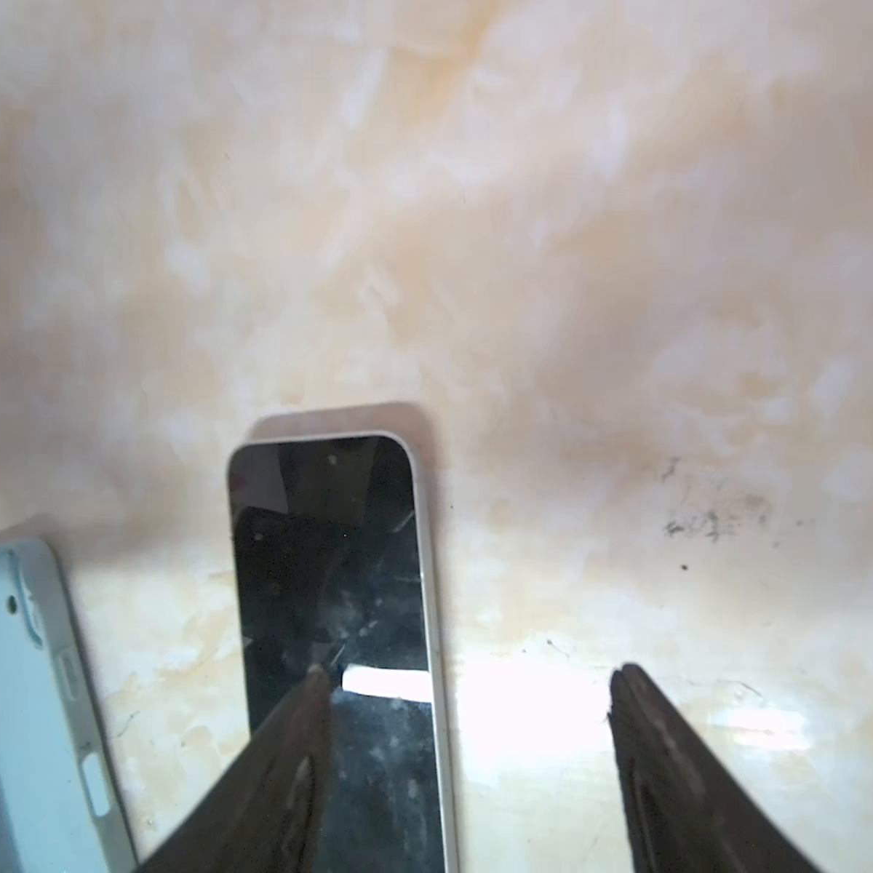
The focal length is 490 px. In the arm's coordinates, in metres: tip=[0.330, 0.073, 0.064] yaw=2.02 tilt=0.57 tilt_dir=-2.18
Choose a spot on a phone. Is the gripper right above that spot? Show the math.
Phone: pixel (332, 532)
Spot straight below the gripper: (529, 607)
Gap right in the picture ≈ -0.062 m
Gap up in the picture ≈ 0.019 m
Picture right, in the arm's axes = (cos(yaw), sin(yaw)) = (cos(2.02), sin(2.02)) = (-0.434, 0.901)
Picture up, in the arm's axes = (-sin(yaw), cos(yaw)) = (-0.901, -0.434)
Move = gap right · picture right + gap up · picture up = -0.062 · (-0.434, 0.901) + 0.019 · (-0.901, -0.434) = (0.010, -0.064) m
Target = tip + move = (0.330, 0.073) + (0.010, -0.064) = (0.340, 0.009) m
Distance to move = √(0.010² + (-0.064)²) = 0.065 m
Lined up (within 0.02 m)? 0.065 ≥ 0.02, so no
